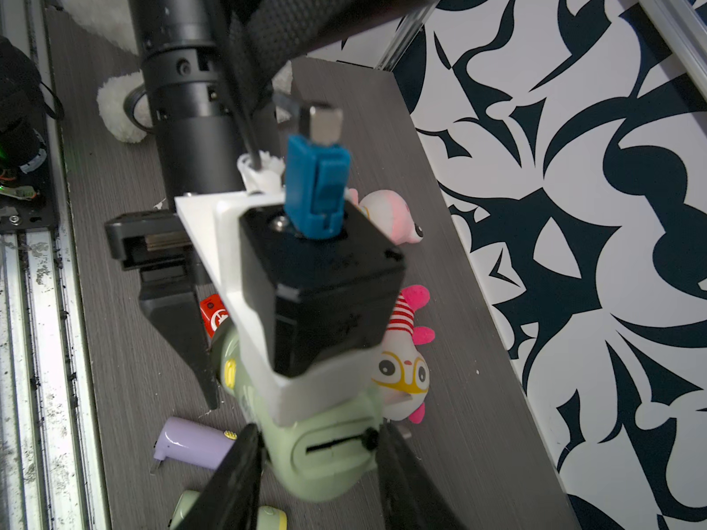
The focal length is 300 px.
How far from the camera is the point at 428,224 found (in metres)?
0.673

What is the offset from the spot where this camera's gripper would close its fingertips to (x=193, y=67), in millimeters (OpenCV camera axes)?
(-51, -119, 10)

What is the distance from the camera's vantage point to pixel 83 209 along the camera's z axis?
13.85 inches

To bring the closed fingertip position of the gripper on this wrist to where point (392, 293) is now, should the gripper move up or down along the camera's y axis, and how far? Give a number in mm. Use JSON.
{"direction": "up", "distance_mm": 46}

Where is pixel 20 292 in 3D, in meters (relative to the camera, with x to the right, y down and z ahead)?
(-0.369, 0.029, 0.296)

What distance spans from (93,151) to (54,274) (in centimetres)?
16.7

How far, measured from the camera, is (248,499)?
0.249 feet

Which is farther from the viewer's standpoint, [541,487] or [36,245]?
[541,487]

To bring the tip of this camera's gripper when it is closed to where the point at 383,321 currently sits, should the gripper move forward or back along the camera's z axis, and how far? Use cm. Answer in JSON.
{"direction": "back", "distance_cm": 2.6}

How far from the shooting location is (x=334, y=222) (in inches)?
2.45

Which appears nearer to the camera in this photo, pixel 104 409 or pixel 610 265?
pixel 104 409

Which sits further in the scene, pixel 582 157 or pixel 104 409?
pixel 582 157

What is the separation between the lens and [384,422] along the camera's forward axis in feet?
0.331

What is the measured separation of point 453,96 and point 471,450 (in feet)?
2.201

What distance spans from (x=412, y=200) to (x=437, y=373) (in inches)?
13.41

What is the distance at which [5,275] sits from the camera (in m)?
0.294

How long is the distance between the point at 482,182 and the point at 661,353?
0.393 metres

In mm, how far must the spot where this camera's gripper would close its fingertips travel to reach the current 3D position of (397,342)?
354

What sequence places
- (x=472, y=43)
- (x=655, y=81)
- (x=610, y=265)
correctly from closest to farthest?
(x=655, y=81) < (x=610, y=265) < (x=472, y=43)

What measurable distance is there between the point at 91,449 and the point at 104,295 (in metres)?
0.158

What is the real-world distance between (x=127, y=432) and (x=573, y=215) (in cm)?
73.1

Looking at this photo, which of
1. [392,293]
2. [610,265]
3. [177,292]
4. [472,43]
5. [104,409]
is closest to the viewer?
[392,293]

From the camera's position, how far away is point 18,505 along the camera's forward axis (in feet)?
0.828

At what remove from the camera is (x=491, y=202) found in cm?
66.5

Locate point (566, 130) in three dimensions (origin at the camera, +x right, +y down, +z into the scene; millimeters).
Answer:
(363, -215, 547)

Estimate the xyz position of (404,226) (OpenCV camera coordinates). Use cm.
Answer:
(8.2, -6.0, 50.4)

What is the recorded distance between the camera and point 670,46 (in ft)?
1.457
